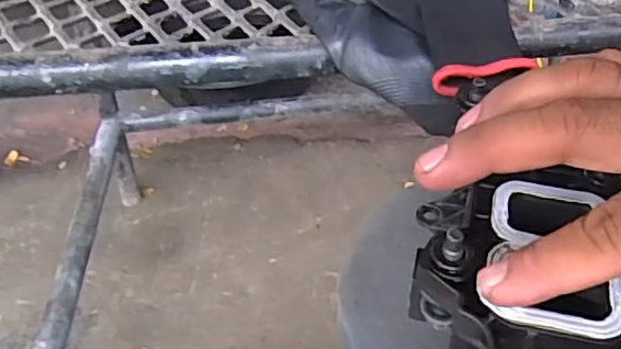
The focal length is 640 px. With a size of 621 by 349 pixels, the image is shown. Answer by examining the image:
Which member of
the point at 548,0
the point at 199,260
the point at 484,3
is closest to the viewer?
the point at 484,3

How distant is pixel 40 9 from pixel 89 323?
0.520m

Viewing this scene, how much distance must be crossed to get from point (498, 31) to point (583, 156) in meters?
0.206

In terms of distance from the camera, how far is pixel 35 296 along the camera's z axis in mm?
915

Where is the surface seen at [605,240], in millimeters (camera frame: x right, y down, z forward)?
(89, 20, 186)

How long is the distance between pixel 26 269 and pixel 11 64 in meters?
0.602

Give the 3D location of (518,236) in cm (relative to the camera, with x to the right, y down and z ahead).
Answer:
(7.8, 2.3, 23.6)

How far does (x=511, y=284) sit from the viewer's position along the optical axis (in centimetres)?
20.4

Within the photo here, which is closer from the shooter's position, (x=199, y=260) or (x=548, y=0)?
(x=548, y=0)

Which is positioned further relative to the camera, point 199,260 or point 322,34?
point 199,260

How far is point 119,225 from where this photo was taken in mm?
990

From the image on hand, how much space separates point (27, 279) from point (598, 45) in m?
0.787

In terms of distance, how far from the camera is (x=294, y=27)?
0.422m

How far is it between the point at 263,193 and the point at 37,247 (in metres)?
0.300

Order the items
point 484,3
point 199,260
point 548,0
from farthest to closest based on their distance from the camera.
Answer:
1. point 199,260
2. point 548,0
3. point 484,3

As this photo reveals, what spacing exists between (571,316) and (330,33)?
0.246m

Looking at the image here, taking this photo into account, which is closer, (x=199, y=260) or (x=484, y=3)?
(x=484, y=3)

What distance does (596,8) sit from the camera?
42.2cm

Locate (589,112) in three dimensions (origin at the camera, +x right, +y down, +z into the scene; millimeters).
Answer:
(90, -19, 195)

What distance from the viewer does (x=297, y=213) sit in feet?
3.237

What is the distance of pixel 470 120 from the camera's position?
23.9 centimetres

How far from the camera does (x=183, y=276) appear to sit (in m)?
0.916

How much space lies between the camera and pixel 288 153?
109.0cm
